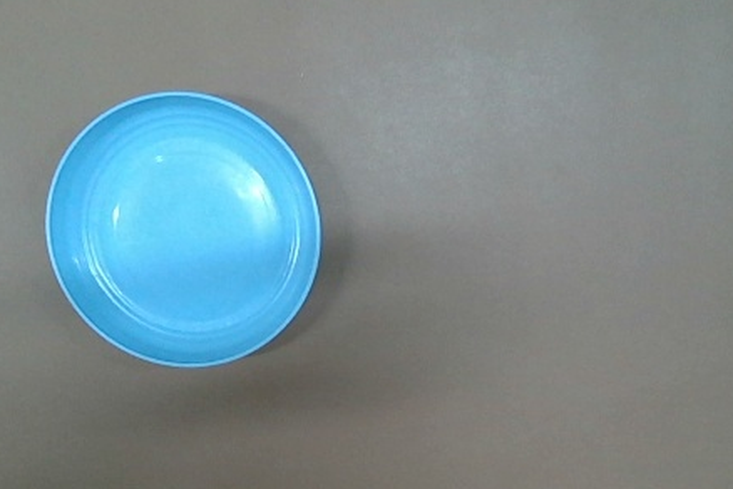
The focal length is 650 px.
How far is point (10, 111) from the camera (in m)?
0.47
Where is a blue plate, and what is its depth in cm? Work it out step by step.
Location: (186, 228)
Endpoints: (47, 229), (320, 229)
Apparent size = 320 − 47 = 273 px
Physical size ≈ 19.7 cm
Depth = focal length × physical size / apparent size = 650 × 19.7 / 273 = 46.9 cm
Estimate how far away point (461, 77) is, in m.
0.47
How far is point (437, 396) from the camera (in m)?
0.51
